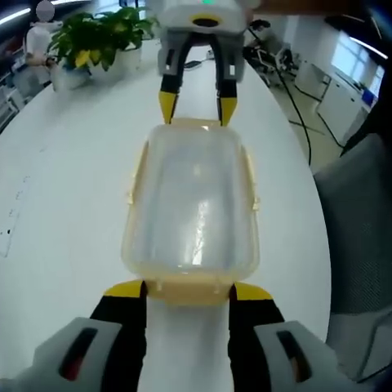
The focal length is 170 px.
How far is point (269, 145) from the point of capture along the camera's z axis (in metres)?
0.311

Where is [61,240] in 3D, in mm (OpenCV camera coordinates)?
(-198, 64, 192)

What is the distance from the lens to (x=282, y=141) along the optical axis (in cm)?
32.4

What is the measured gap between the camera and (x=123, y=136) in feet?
0.985

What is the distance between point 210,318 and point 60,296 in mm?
204

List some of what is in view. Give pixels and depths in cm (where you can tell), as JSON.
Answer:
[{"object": "white table", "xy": [52, 212], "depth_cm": 21.2}, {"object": "potted plant", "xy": [101, 37]}, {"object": "clear plastic container", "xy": [193, 204]}, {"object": "grey mesh chair", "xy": [387, 245]}]

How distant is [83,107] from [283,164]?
1.747ft

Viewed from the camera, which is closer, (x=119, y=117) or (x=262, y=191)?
(x=262, y=191)

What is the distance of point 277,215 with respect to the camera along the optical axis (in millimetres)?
234

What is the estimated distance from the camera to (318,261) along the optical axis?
19.9 cm

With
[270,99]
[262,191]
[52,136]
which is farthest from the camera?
[270,99]

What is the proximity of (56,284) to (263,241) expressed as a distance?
0.297 metres

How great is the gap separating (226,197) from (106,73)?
58.6 cm

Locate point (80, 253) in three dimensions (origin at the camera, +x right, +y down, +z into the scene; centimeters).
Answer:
(-15.7, 7.6, 18.7)

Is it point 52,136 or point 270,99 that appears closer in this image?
point 52,136

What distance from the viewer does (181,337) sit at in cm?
14.7

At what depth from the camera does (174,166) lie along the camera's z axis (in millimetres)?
220

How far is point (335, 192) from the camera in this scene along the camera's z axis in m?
0.249
